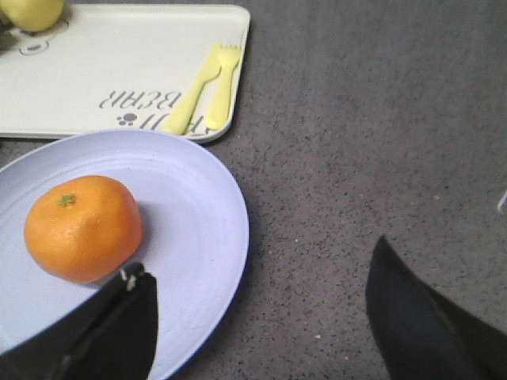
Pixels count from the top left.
* **the plate at (194, 245) offset from gripper (L/R):** 47mm left
* **the yellow utensil at (177, 123) side-to-side offset from the fingertips:** 77mm left
* **remaining stroke from fingertips to the plate at (194, 245):** 160mm
* **fingers to the yellow utensil at (177, 123) forward along the tool axis:** 276mm
